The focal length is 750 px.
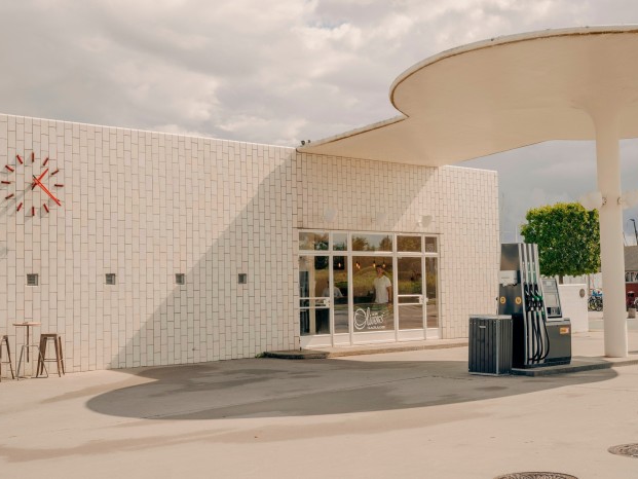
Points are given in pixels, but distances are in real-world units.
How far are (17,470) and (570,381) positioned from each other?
8.36 metres

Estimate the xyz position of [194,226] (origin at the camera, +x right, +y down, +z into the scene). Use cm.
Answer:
(-271, -28, 1639)

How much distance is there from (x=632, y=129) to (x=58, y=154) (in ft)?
39.0

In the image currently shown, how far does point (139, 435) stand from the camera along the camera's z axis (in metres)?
8.16

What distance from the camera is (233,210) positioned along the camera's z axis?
669 inches

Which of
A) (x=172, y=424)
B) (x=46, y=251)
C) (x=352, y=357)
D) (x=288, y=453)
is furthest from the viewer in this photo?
(x=352, y=357)

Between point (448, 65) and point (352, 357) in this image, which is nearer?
point (448, 65)

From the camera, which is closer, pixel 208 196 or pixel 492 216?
pixel 208 196

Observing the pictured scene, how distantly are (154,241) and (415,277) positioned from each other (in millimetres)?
7496

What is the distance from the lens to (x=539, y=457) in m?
6.47

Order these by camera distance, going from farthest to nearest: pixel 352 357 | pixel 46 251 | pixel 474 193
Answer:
1. pixel 474 193
2. pixel 352 357
3. pixel 46 251

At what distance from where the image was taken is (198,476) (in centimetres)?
625

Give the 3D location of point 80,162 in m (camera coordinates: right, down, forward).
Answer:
(-4.74, -1.52, 14.95)

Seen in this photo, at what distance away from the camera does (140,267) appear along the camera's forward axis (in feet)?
51.1

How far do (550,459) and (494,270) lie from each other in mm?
15832

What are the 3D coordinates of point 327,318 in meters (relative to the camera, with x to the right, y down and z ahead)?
(0.20, 1.92, 18.34)

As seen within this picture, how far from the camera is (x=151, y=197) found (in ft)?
51.9

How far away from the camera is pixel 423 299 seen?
798 inches

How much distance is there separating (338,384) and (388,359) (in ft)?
14.7

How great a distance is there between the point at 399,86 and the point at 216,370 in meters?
6.49

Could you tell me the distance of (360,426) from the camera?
328 inches

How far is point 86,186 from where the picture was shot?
49.2 feet

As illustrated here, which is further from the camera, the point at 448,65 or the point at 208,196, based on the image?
the point at 208,196
